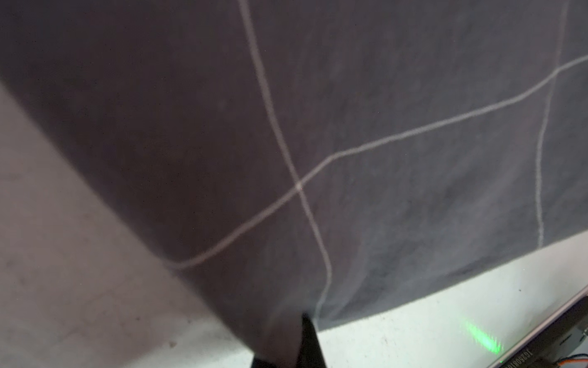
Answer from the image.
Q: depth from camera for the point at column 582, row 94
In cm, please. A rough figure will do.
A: 8
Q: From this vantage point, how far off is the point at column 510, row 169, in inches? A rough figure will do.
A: 3
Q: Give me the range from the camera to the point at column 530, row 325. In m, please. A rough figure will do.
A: 0.22
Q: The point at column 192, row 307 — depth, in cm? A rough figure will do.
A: 8
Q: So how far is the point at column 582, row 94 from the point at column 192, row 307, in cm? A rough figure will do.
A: 12
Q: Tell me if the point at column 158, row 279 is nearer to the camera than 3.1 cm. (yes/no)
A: No.
